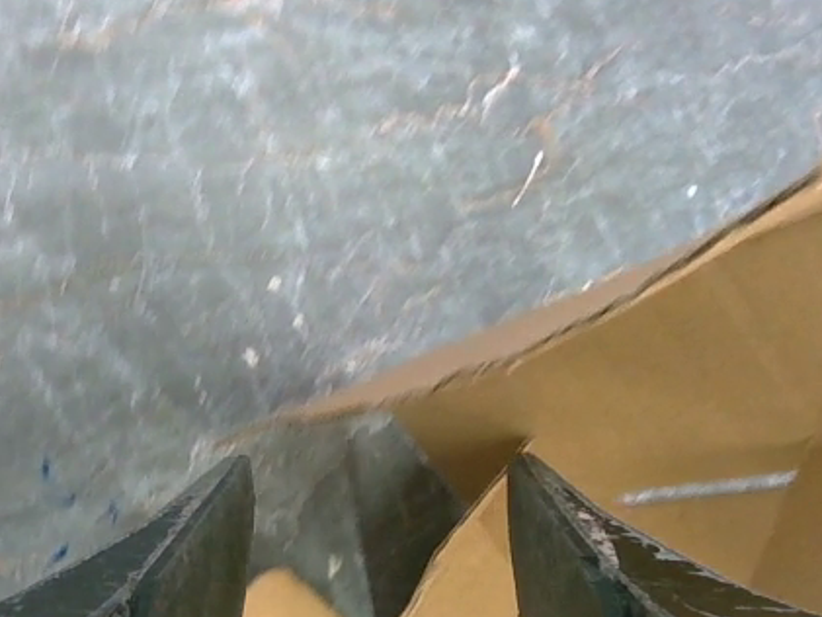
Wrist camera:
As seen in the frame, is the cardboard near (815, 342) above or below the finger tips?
above
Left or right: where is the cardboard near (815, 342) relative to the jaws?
right
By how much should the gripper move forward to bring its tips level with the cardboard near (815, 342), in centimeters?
2.5
